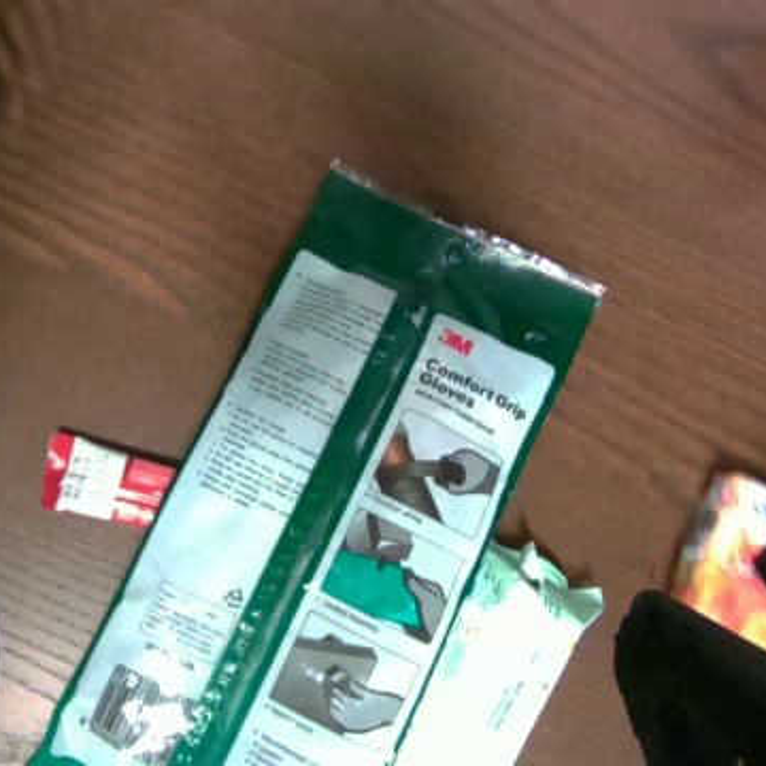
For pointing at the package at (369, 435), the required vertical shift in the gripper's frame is down.
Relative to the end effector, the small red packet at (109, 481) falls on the left.
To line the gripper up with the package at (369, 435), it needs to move 3.0 centimetres right.
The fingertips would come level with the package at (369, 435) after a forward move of 18.9 centimetres.
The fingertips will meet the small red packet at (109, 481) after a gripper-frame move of 8.6 centimetres left, 10.3 centimetres down and 18.8 centimetres forward.
